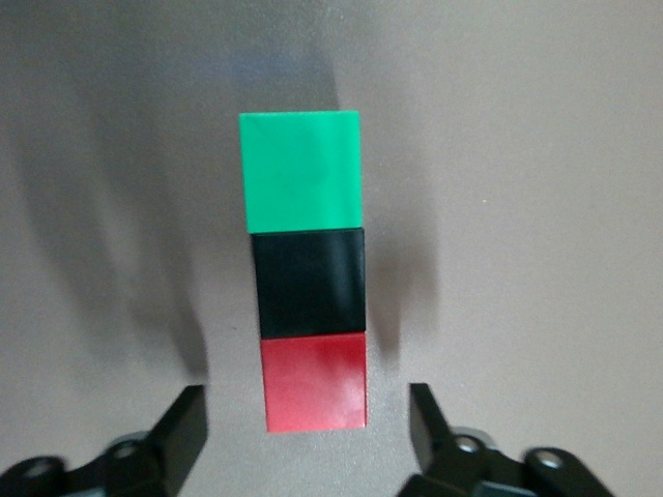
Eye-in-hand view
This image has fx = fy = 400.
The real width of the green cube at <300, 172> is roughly 33 mm.
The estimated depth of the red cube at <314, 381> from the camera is 128 mm.
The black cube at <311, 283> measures 32 mm across.
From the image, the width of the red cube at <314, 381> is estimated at 32 mm.
